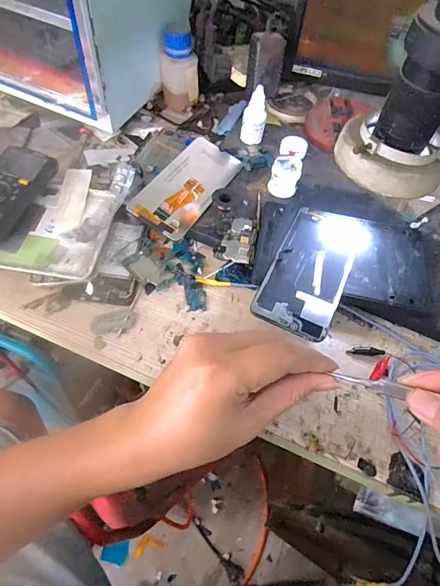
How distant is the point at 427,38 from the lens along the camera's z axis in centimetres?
25.9

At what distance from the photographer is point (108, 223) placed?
1.427 feet

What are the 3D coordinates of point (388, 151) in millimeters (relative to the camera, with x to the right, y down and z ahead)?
(136, -114, 308)

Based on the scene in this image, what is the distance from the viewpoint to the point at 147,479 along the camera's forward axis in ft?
0.87

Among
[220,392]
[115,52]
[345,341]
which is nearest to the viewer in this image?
[220,392]

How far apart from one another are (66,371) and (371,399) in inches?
21.96

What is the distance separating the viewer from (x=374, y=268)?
0.40 m

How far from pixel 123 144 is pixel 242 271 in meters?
0.26

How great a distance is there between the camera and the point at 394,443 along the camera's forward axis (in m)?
0.34

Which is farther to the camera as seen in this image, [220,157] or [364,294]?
[220,157]

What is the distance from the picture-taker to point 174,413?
240 millimetres

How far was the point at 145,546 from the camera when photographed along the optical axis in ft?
2.96

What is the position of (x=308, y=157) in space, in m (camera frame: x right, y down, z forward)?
(0.118, -0.181, 0.511)

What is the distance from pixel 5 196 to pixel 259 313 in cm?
29.4

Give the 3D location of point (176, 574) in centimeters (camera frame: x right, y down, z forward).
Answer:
(-9.9, 64.4, 87.4)

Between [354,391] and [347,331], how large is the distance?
0.06 m

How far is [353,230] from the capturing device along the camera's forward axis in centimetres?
42.0

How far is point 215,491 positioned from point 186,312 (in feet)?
2.46

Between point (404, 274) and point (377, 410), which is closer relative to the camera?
point (377, 410)

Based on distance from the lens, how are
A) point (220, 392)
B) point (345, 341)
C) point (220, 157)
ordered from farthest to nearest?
point (220, 157) → point (345, 341) → point (220, 392)

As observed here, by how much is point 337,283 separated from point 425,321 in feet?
0.33

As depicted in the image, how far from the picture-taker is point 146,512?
72.1 cm

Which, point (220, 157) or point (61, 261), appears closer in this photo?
point (61, 261)
